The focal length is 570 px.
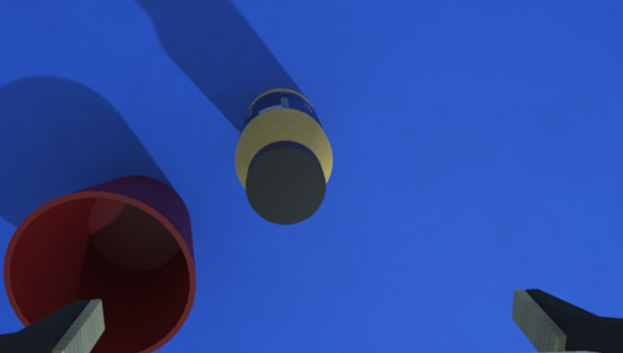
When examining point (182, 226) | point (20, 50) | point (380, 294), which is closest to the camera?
point (182, 226)

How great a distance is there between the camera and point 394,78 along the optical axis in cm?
34.0

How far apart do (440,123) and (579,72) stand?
8.9 centimetres

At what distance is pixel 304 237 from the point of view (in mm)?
362

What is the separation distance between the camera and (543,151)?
35.7 cm

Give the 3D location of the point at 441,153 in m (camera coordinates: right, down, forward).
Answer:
(0.081, -0.014, 0.354)

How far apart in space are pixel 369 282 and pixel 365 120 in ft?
0.35

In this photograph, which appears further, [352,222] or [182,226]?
[352,222]

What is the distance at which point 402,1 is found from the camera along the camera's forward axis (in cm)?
32.9

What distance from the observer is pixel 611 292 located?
0.39 m

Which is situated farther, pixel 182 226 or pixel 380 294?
pixel 380 294

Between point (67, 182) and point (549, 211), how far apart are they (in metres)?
0.30

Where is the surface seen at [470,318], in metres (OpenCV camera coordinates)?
(0.108, 0.096, 0.385)

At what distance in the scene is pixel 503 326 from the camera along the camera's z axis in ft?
1.27

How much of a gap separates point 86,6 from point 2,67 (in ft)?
0.20

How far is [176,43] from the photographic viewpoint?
32.7cm

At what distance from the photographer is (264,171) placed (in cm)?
21.1

